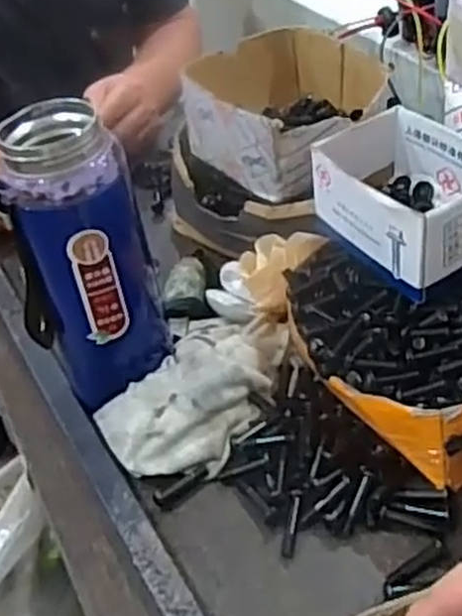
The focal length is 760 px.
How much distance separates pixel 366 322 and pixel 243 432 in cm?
11.4

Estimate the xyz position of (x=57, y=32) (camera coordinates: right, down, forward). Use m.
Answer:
(-0.227, -0.358, 0.964)

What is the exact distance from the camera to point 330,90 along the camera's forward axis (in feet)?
2.343

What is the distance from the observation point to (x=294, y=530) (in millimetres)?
484

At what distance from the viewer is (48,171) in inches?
18.13

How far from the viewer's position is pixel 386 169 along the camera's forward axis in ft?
1.882

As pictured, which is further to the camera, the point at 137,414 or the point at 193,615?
the point at 137,414

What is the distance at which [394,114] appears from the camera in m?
0.549

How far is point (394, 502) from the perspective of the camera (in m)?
0.481

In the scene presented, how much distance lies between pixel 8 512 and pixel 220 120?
0.372m

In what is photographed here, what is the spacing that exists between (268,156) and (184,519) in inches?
10.95

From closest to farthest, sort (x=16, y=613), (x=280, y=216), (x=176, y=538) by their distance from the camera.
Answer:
(x=176, y=538) → (x=280, y=216) → (x=16, y=613)

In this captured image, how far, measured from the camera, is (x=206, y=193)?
651mm

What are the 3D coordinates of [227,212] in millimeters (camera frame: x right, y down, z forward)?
(-3, -81, 643)

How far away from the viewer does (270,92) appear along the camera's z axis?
2.431 ft

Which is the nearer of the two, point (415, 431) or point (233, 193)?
point (415, 431)

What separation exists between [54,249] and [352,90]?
0.344 metres

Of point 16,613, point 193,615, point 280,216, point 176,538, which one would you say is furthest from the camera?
point 16,613

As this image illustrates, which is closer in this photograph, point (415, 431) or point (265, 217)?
point (415, 431)

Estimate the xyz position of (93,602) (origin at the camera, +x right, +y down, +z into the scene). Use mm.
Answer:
(-79, 168, 481)

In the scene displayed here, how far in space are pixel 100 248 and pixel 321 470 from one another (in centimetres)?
19.7

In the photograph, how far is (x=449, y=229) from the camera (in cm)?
45.9

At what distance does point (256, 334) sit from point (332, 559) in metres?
0.164
